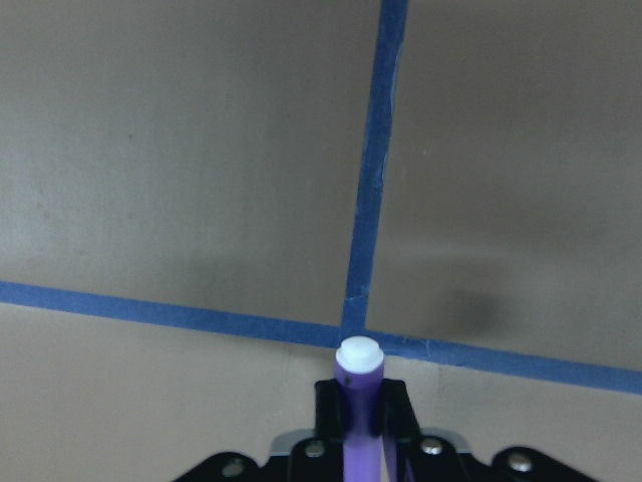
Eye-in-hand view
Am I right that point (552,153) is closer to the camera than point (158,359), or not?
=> Yep.
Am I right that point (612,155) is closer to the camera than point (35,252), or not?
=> Yep.
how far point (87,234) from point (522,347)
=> It's about 0.191 m.
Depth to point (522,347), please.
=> Maybe 0.191 m.
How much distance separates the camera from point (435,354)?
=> 0.195 m or so.
